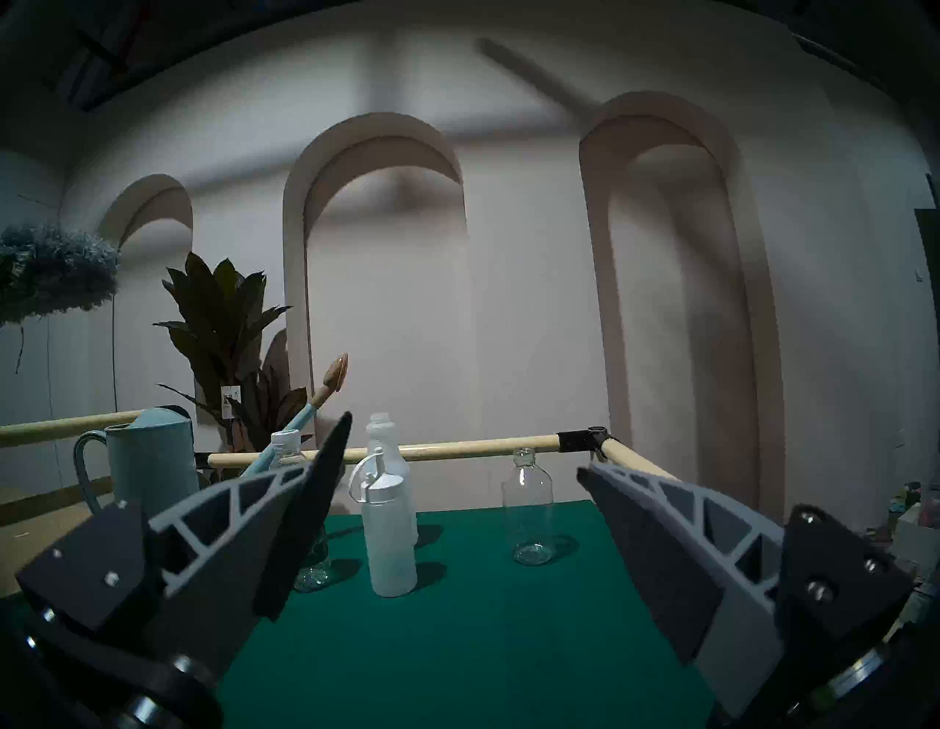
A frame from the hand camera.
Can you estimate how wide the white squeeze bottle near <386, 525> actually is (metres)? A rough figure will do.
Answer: 0.05
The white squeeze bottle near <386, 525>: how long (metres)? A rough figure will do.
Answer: 0.16
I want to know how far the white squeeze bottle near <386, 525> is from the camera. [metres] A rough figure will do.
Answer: 0.37
